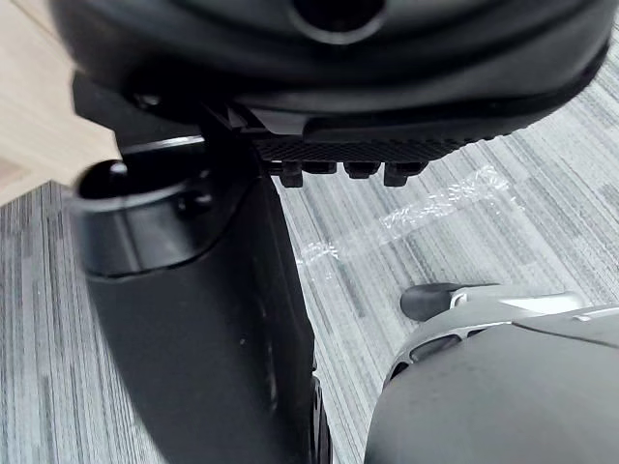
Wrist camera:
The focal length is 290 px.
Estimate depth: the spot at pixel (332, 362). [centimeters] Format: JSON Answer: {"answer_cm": 54.8}
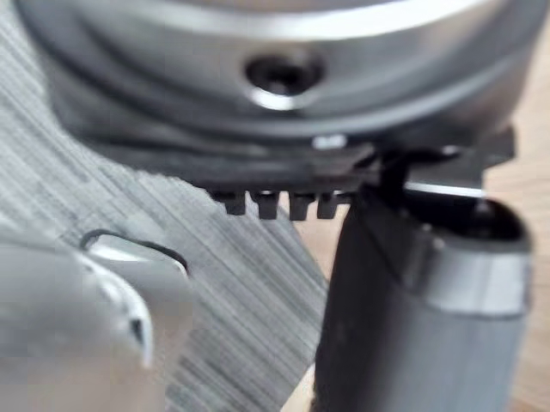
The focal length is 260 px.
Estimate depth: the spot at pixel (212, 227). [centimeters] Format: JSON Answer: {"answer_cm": 57.9}
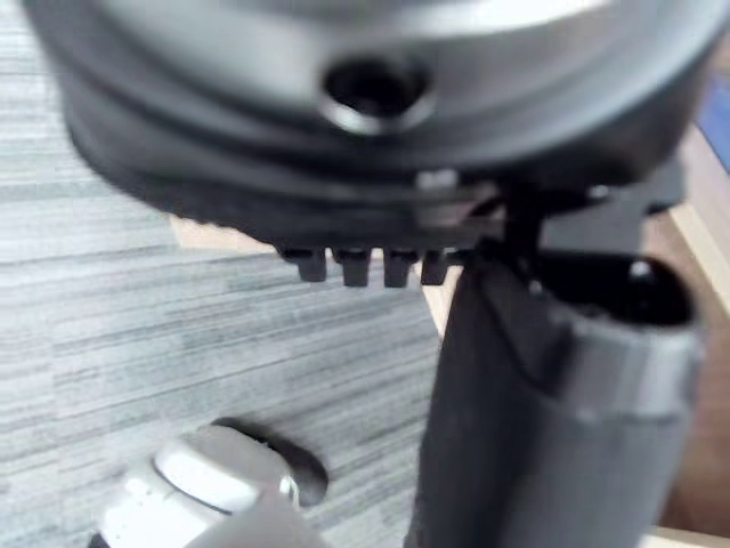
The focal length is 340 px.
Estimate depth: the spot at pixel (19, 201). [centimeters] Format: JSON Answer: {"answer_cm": 50.4}
